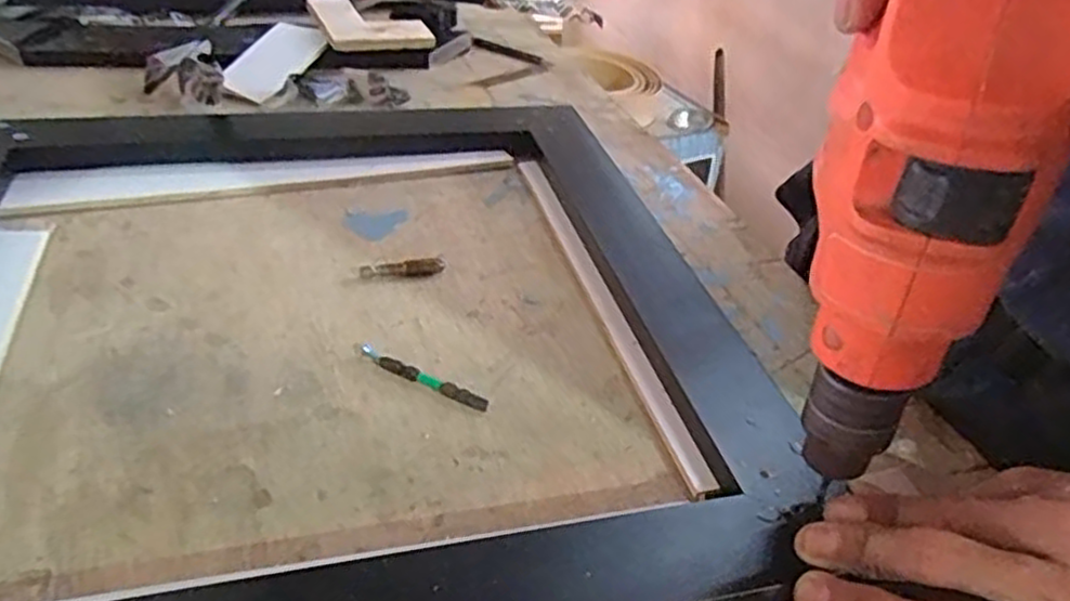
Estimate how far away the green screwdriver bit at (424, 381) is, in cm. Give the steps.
Edge pixels: (360, 350), (488, 408)
Actual size: about 6.8 cm
Apparent size = sqrt((488 - 360)^2 + (408 - 350)^2) = 141 px
Focal length: about 780 px
Distance from the camera = focal length * actual size / apparent size = 780 * 6.8 / 141 = 37.6 cm
